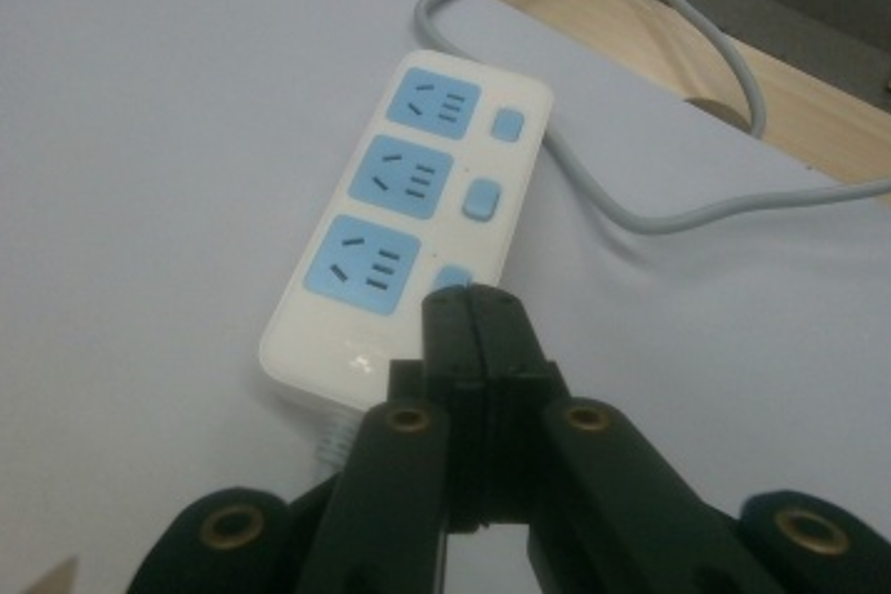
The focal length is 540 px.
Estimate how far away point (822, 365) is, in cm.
22.4
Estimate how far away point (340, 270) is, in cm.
19.6
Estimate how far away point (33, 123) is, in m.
0.253
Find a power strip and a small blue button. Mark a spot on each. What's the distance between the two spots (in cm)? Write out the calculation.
Power strip: at (420, 215), depth ~ 20.8 cm
Small blue button: at (482, 193), depth ~ 21.3 cm
Offset in the image plane ~ 2.6 cm
Depth offset = 21.3 - 20.8 = 0.5 cm
Distance = sqrt(offset in the image plane**2 + depth offset**2) = sqrt(2.6**2 + 0.5**2) = 2.6 cm
